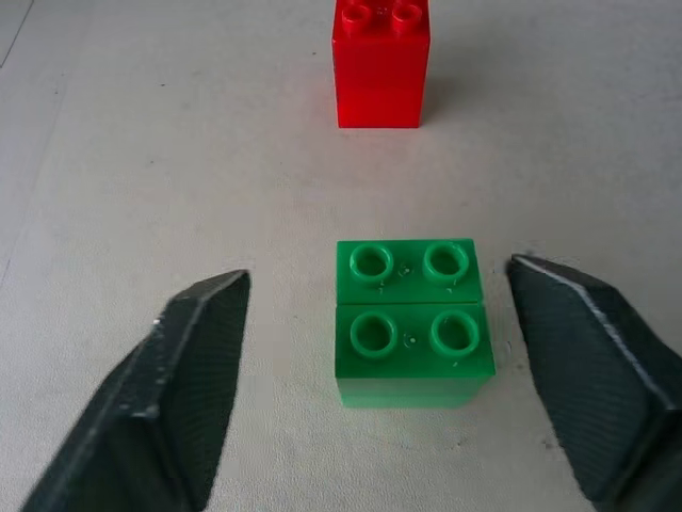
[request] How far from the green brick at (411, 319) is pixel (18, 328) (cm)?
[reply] 12.0
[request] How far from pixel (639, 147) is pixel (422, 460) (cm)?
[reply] 12.8
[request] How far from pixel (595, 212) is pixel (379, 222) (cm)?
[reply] 6.9
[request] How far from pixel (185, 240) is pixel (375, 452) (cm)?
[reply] 8.7
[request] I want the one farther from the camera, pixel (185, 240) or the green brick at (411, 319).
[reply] pixel (185, 240)
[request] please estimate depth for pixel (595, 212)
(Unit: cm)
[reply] 13.3
